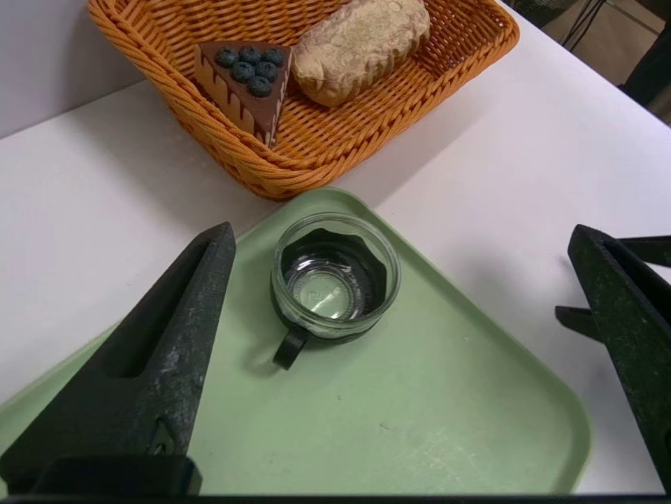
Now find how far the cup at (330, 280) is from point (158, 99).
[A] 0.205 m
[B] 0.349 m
A

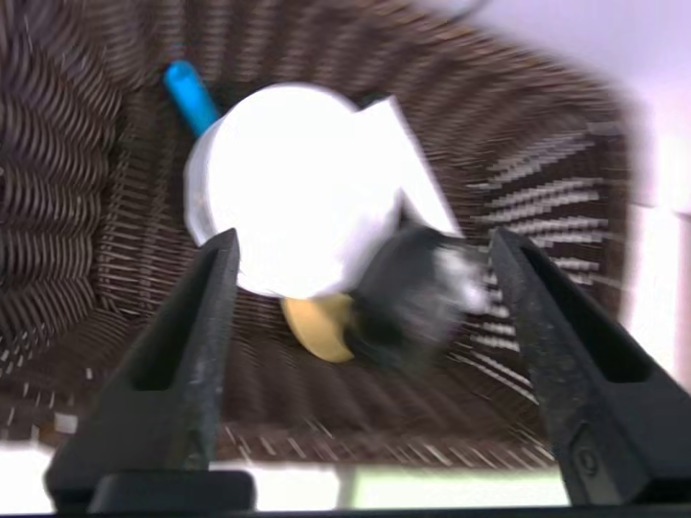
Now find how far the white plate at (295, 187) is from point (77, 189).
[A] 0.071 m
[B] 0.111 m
B

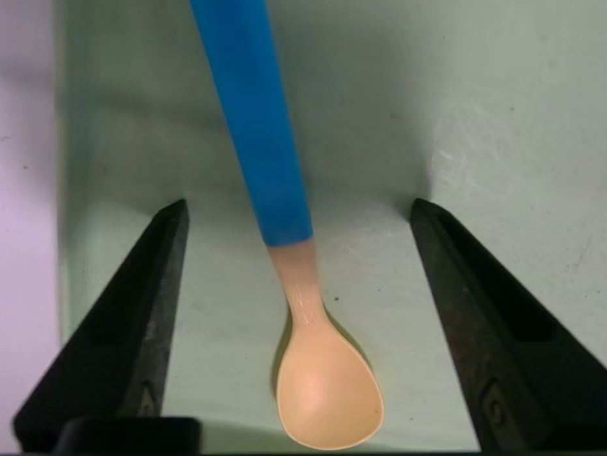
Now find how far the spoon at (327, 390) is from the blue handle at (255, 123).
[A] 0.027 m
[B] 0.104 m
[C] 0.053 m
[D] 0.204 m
B

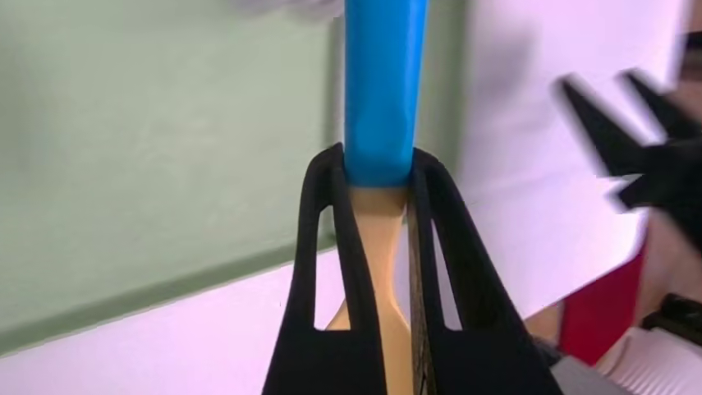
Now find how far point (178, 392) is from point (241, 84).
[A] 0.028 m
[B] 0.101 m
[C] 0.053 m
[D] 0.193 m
D

